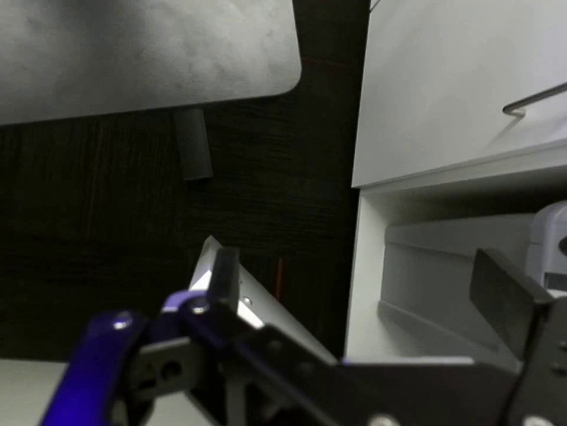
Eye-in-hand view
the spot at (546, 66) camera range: 45.7 cm
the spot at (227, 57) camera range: 31.6 cm
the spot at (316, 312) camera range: 118.5 cm
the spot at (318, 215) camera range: 118.5 cm
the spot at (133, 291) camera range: 108.8 cm
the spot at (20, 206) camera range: 103.7 cm
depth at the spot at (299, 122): 117.4 cm
